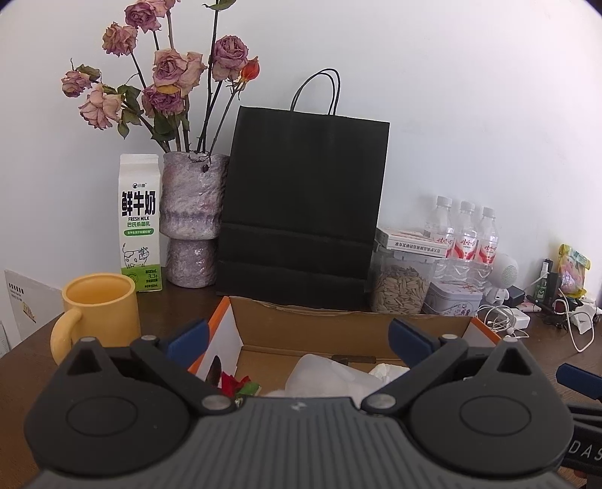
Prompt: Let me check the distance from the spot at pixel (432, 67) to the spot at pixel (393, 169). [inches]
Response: 10.5 in

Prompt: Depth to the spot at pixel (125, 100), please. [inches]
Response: 15.1 in

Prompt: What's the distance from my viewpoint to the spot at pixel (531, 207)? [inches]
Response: 21.0 in

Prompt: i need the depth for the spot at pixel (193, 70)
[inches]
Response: 12.6 in

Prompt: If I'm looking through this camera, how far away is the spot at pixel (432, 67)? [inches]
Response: 18.5 in

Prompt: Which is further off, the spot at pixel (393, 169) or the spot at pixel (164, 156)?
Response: the spot at pixel (393, 169)

